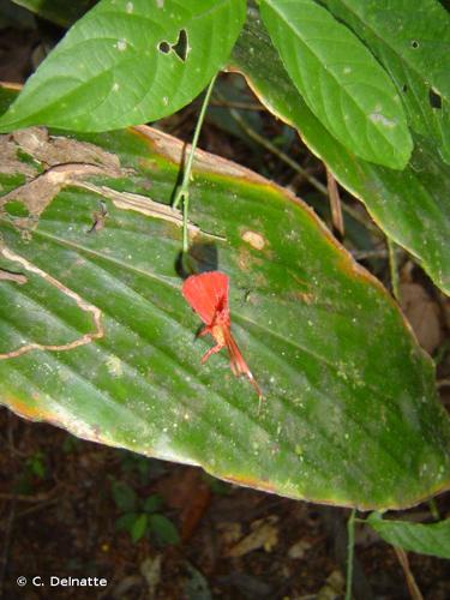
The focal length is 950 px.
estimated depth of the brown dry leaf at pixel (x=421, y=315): 55 cm
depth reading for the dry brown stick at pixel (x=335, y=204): 40 cm
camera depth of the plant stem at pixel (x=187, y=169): 30 cm
